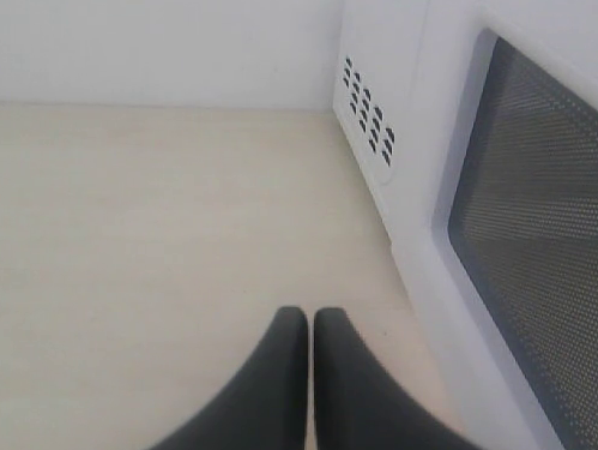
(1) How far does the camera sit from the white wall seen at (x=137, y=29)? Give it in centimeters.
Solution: 60.0 centimeters
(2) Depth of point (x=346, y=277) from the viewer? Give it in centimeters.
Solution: 43.5 centimeters
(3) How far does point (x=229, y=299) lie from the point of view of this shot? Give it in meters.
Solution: 0.407 meters
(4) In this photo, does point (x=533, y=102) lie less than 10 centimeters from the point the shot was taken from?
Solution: no
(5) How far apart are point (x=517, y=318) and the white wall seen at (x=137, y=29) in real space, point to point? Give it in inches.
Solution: 19.1 inches
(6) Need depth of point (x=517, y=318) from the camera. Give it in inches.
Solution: 10.7 inches
